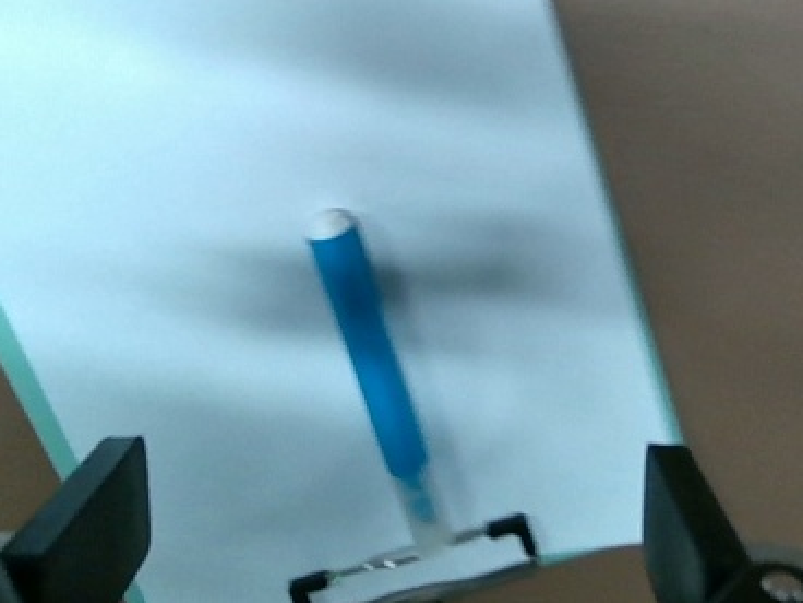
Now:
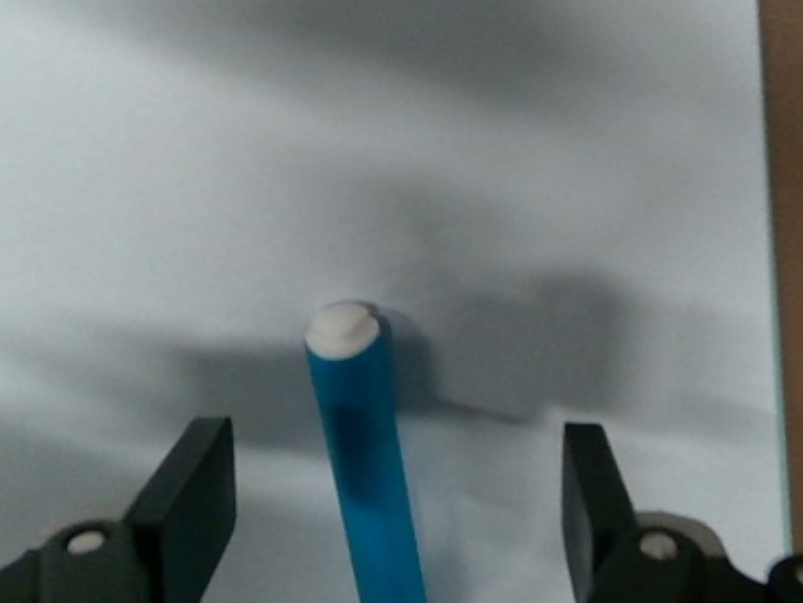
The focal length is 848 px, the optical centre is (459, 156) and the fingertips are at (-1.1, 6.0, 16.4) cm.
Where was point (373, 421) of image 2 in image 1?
[357, 283]
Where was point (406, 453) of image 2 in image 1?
[383, 306]
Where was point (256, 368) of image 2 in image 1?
[277, 262]
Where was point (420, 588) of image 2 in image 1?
[406, 399]
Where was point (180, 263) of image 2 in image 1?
[221, 197]
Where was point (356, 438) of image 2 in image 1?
[346, 292]
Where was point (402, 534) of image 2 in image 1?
[389, 362]
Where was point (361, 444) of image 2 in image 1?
[349, 296]
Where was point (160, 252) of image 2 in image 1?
[208, 191]
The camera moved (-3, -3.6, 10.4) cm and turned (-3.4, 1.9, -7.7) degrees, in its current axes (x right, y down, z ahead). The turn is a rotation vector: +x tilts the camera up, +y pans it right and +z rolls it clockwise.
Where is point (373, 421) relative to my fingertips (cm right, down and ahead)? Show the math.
Match in image 1: (357, 283)
Lens distortion: small
With the camera's turn undone = (357, 283) rotated by (3.4, -1.9, 7.7) degrees = (316, 216)
Shift in y = 216 - 421 = -205 px
Pixels from centre = 216 - 156 = 60 px
Depth = (focal length * move down - pixels from centre * move ahead) / shift = (848 * (-3.6) - 60 * 10.4) / (-205) = (-3052.8 - 624) / (-205) = -3676.8 / (-205) = 17.9 cm
Right of the camera = (x - centre x) * depth / focal length = (373 - 459) * 17.9 / 848 = -1.8 cm
Down from the camera = (y - centre y) * depth / focal length = (421 - 156) * 17.9 / 848 = 5.6 cm
Offset = (right, down, depth) - fingertips = (-1.8, 5.6, 17.9) - (-1.1, 6.0, 16.4) = (-0.7, -0.4, 1.5) cm
Would closing now pinch that exact spot? no
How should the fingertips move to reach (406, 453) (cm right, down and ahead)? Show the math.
Match in image 1: (383, 306)
Lens distortion: small
With the camera's turn undone = (383, 306) rotated by (3.4, -1.9, 7.7) degrees = (339, 242)
Shift in y = 242 - 453 = -211 px
Pixels from centre = 242 - 156 = 86 px
Depth = (focal length * move down - pixels from centre * move ahead) / shift = (848 * (-3.6) - 86 * 10.4) / (-211) = (-3052.8 - 894.4) / (-211) = -3947.2 / (-211) = 18.7 cm
Right of the camera = (x - centre x) * depth / focal length = (406 - 459) * 18.7 / 848 = -1.2 cm
Down from the camera = (y - centre y) * depth / focal length = (453 - 156) * 18.7 / 848 = 6.5 cm
Offset = (right, down, depth) - fingertips = (-1.2, 6.5, 18.7) - (-1.1, 6.0, 16.4) = (-0.1, 0.5, 2.3) cm
Would closing now pinch that exact spot? no
